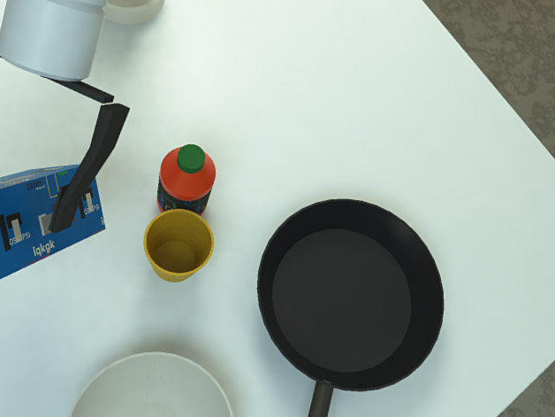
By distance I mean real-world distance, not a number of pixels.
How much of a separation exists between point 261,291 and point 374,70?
400mm

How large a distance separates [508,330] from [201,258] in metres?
0.425

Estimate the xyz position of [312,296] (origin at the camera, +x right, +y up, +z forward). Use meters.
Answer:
(0.044, -0.111, 0.825)

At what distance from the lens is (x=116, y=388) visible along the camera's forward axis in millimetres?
724

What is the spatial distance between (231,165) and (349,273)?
21.0cm

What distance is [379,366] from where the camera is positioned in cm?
80.5

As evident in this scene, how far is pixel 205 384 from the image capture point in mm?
731

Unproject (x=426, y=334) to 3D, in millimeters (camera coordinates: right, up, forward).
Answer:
(186, -157, 809)

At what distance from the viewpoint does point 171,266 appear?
0.800 m

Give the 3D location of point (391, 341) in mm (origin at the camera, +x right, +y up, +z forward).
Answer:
(146, -169, 826)

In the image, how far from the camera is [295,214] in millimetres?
814

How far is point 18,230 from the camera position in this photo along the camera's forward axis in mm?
556

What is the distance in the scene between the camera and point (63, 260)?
2.557 ft

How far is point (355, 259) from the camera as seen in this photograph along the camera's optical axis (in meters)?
0.855

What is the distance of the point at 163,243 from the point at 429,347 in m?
0.350

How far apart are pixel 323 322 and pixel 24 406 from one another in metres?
0.352

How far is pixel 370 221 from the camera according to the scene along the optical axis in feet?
2.811

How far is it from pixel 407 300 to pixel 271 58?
0.391 m
